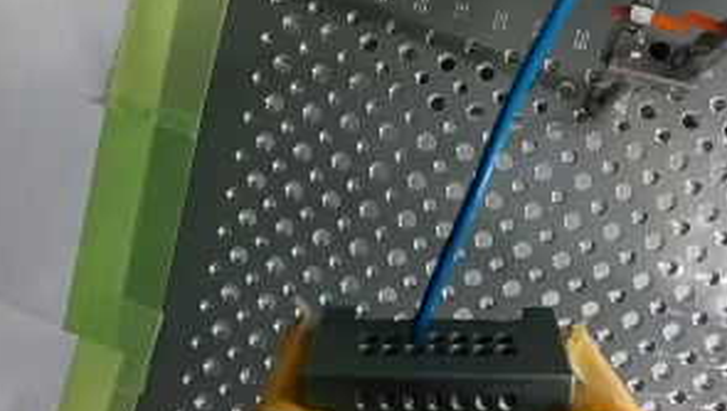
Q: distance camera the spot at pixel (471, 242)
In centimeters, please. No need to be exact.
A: 37
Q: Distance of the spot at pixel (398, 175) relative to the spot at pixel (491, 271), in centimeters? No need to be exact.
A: 7
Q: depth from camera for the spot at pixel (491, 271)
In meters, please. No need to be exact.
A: 0.36
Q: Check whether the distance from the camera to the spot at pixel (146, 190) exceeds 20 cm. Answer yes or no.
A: yes
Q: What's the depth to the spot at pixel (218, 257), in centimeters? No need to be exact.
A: 39
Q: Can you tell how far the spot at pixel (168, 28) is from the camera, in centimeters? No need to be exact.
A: 39
